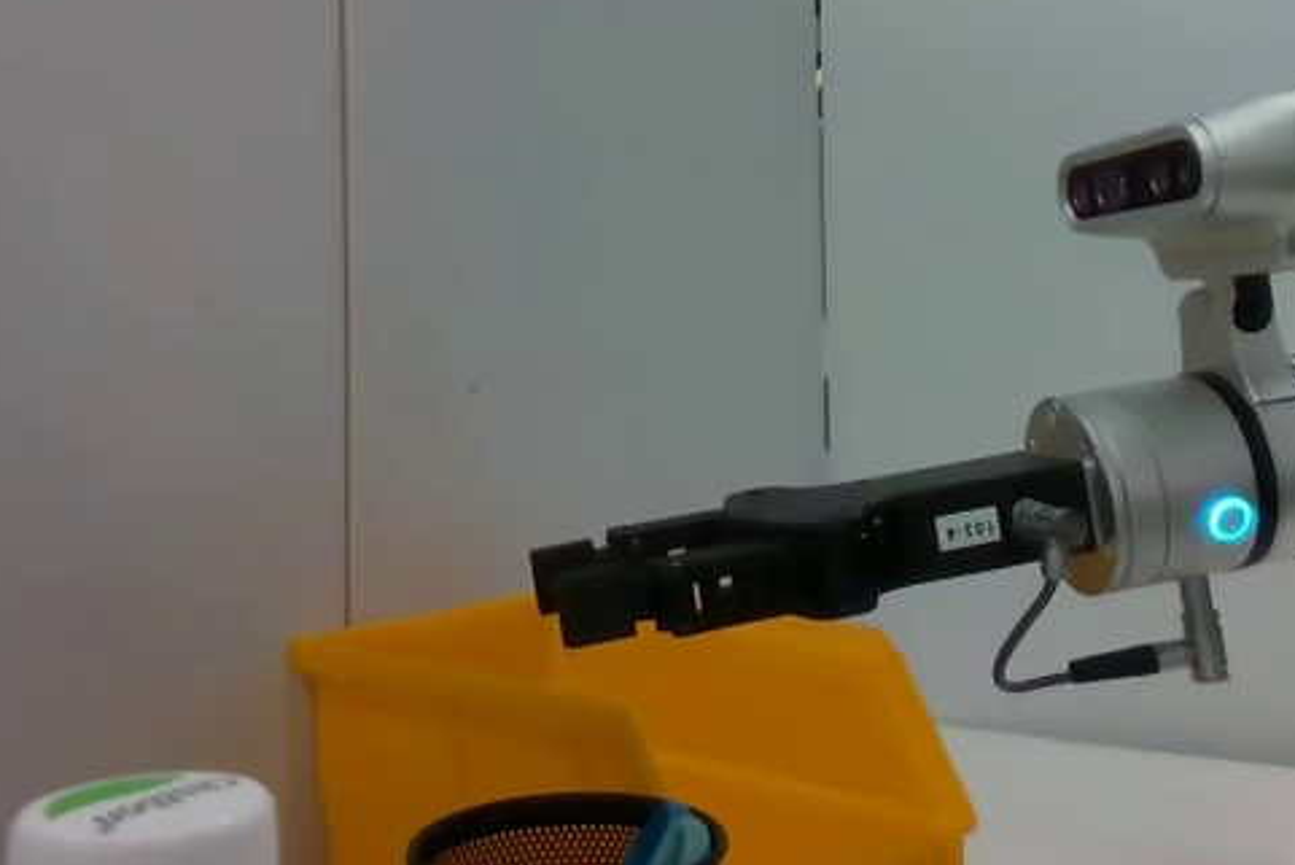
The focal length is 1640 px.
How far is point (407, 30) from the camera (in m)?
0.689
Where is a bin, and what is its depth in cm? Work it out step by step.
Location: (873, 747)
Opposite edges: (319, 754), (946, 754)
Apparent size = 946 - 319 = 627 px
Actual size ≈ 23.3 cm
Depth = focal length * actual size / apparent size = 1640 * 23.3 / 627 = 60.9 cm
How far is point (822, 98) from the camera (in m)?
1.004
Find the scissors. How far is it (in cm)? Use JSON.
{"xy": [663, 847], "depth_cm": 44.5}
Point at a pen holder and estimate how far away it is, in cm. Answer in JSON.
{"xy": [564, 863], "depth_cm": 46.3}
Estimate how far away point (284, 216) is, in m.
0.626
